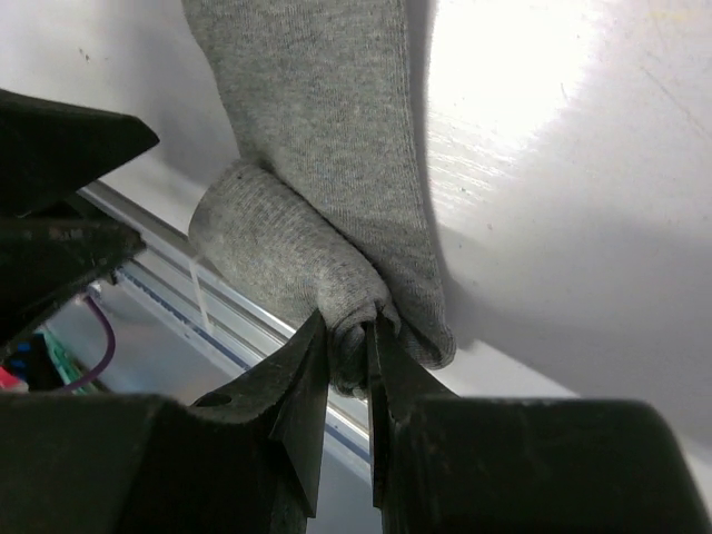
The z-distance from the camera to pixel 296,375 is 88 mm.
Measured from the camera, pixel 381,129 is 121 mm away.
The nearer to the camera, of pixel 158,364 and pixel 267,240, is pixel 267,240.
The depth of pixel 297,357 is 99 mm.
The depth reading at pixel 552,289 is 121 mm.
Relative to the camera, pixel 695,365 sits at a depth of 107 mm.
